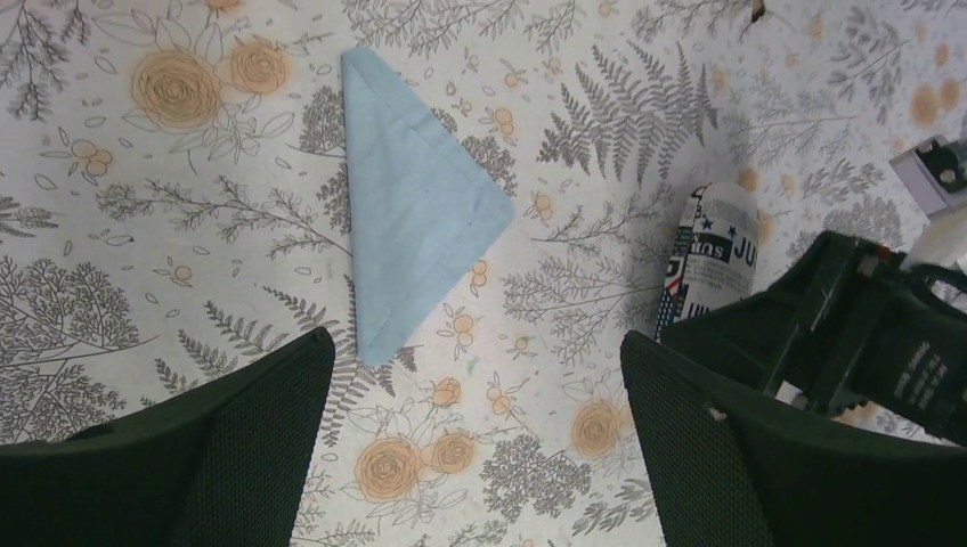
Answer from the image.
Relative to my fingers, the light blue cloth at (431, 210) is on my left.
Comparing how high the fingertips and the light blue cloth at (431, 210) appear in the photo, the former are lower.
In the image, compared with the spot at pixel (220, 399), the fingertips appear higher.
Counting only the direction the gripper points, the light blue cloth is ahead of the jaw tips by 0.139 meters.
